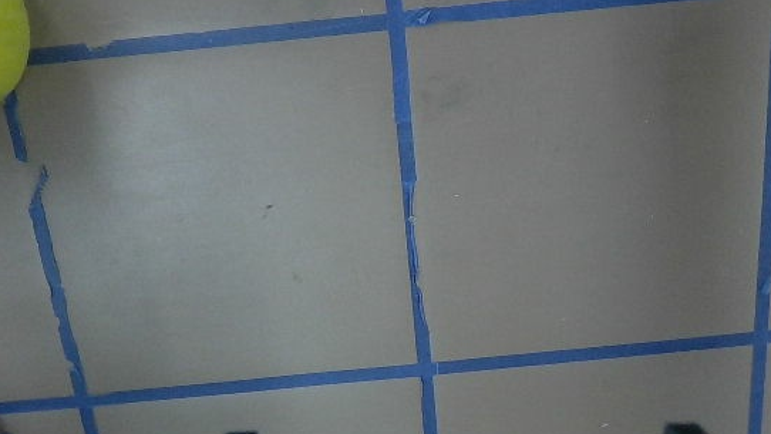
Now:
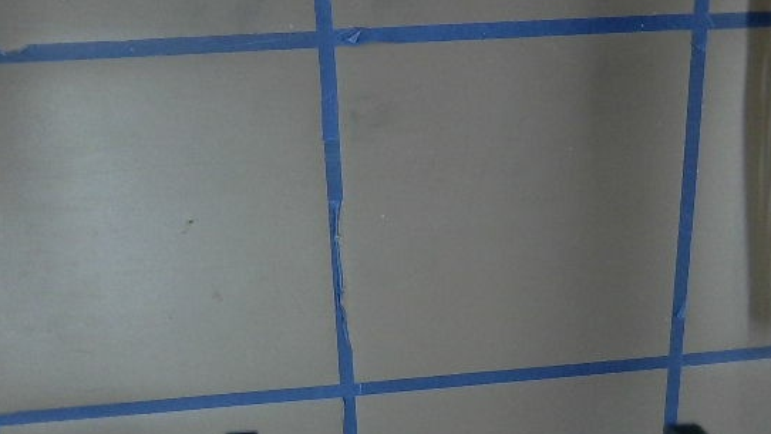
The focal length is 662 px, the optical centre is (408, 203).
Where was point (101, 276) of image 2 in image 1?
[187, 261]
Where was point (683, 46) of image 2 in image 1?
[763, 10]
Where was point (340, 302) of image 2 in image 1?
[416, 282]
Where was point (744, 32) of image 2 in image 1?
out of view
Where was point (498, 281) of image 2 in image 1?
[574, 258]
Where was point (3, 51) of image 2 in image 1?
[90, 48]
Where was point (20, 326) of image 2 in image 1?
[113, 311]
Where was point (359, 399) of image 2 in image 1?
[436, 378]
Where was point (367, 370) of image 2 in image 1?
[444, 349]
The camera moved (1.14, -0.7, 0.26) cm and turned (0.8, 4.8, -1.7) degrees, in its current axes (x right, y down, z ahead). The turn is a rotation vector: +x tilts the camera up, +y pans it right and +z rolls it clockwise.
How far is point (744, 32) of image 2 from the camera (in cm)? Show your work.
Match in image 1: out of view, so can't triangulate
Depth ≈ 42.9 cm
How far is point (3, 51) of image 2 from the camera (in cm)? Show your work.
Match in image 1: (90, 48)
Lens distortion: small
Without the rotation = (90, 48) rotated by (-0.8, -4.8, 1.7) degrees = (25, 40)
Disparity in x = 25 - 3 = 22 px
Pixels from centre = 25 - 408 = -383 px
Depth = (focal length * move right - pixels from centre * move ahead) / disparity = (662 * 1.14 - (-383) * 0.26) / 22 = (754.68 - (-99.58)) / 22 = 854.26 / 22 = 38.8 cm
